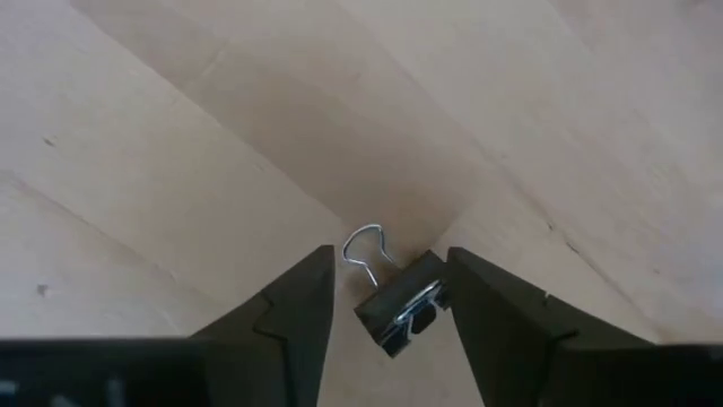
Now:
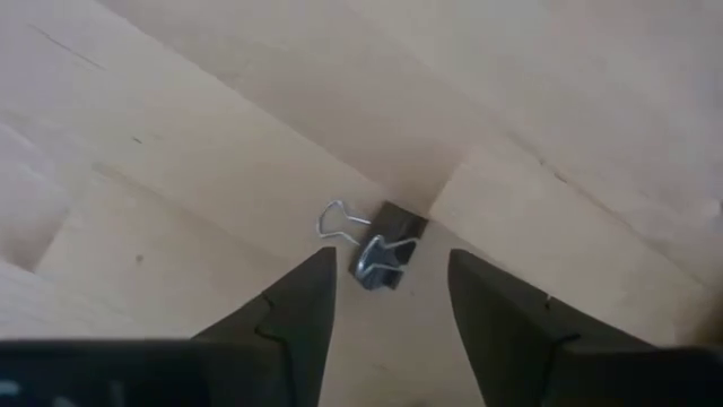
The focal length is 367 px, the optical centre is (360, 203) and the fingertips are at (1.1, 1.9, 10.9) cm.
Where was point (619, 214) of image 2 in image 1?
[629, 296]
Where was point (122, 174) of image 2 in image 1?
[25, 184]
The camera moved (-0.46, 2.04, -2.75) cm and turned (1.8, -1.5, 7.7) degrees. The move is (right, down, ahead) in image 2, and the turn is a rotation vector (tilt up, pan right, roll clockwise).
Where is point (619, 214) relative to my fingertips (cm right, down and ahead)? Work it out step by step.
In image 1: (629, 296)
Lens distortion: small
With the camera's turn undone = (629, 296) rotated by (-1.8, 1.5, -7.7) degrees = (657, 272)
Shift in y = 272 - 214 = 58 px
Pixels from centre = 272 - 203 = 69 px
Depth = (focal length * move down - pixels from centre * move ahead) / shift = (367 * 2.04 - 69 * (-2.75)) / 58 = (748.68 - (-189.75)) / 58 = 938.43 / 58 = 16.2 cm
Right of the camera ~ 11.6 cm
Down from the camera ~ 0.5 cm
From the fingertips = (right, down, depth) - fingertips = (11.6, 0.5, 16.2) - (1.1, 1.9, 10.9) = (10.5, -1.4, 5.3) cm
If I closed now, would that point be between the fingertips? no
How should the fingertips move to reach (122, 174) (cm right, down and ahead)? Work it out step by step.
In image 1: (25, 184)
Lens distortion: small
With the camera's turn undone = (25, 184) rotated by (-1.8, 1.5, -7.7) degrees = (43, 239)
Shift in x = 43 - 122 = -79 px
Pixels from centre = 43 - 360 = -317 px
Depth = (focal length * move right - pixels from centre * move ahead) / shift = (367 * (-0.46) - (-317) * (-2.75)) / (-79) = (-168.82 - 871.75) / (-79) = -1040.57 / (-79) = 13.2 cm
Right of the camera = (x - centre x) * depth / focal length = (122 - 360) * 13.2 / 367 = -8.6 cm
Down from the camera = (y - centre y) * depth / focal length = (174 - 203) * 13.2 / 367 = -1.0 cm
From the fingertips = (right, down, depth) - fingertips = (-8.6, -1.0, 13.2) - (1.1, 1.9, 10.9) = (-9.7, -2.9, 2.3) cm
If I closed now, would that point be between the fingertips? no
